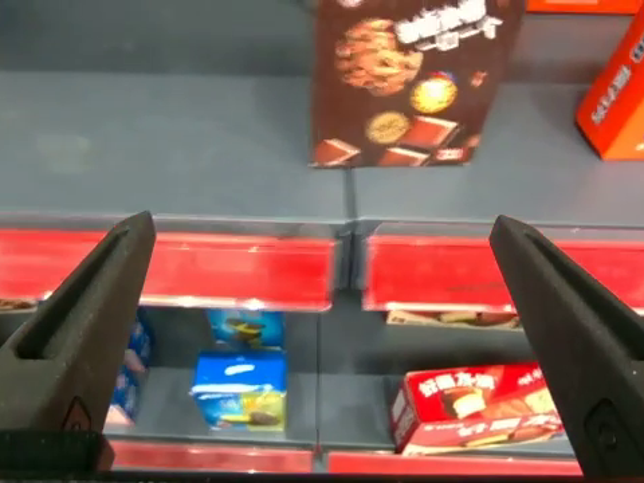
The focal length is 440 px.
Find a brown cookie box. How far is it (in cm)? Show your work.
Position in the image: (417, 81)
Opposite edges: (314, 83), (498, 83)
Apparent span = 498 - 314 = 184 px
Real span ~ 8.7 cm
Depth = focal length * real span / apparent span = 440 * 8.7 / 184 = 20.8 cm
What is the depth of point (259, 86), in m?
0.30
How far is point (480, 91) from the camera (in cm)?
21.0
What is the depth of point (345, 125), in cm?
22.6
